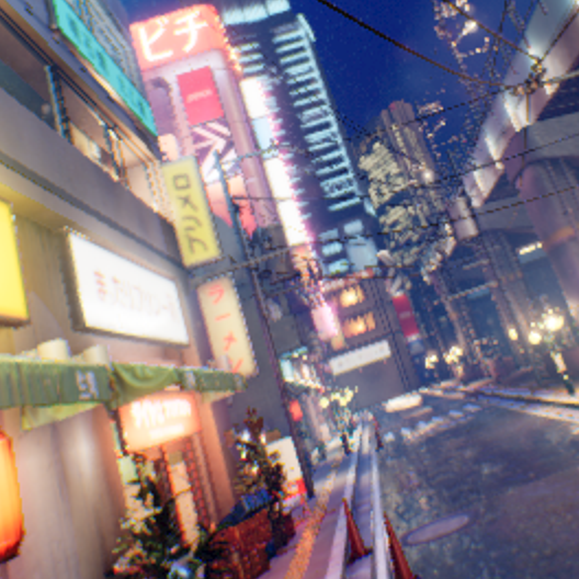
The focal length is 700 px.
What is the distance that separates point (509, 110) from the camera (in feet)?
93.4

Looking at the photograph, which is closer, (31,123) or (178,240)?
(31,123)

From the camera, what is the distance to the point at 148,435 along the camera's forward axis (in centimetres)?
1125

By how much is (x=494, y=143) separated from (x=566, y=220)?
26.1 feet

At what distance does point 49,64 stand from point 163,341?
509 centimetres

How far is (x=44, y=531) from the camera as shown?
7.61 metres

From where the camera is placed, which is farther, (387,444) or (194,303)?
(387,444)

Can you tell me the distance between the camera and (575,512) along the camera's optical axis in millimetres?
10100

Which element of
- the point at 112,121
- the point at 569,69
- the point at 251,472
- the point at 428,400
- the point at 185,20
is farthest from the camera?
the point at 185,20

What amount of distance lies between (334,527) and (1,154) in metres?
9.62

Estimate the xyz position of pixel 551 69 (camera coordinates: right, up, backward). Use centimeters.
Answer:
(911, 763, -2263)

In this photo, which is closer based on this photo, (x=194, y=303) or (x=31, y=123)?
(x=31, y=123)

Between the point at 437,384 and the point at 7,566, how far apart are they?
182ft

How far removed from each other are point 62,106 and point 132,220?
251 centimetres

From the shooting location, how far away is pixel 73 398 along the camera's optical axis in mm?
6314

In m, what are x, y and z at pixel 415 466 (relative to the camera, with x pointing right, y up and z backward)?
(3.47, -4.47, -20.13)

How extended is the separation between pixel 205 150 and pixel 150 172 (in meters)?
35.0

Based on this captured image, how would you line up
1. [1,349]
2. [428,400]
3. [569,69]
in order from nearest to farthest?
[1,349]
[569,69]
[428,400]

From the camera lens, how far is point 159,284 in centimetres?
1378

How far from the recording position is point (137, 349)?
12.9 m

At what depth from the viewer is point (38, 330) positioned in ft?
27.9

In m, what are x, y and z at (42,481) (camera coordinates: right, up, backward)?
(-2.39, -1.76, -7.79)

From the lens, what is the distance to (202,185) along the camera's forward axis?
16.3 meters
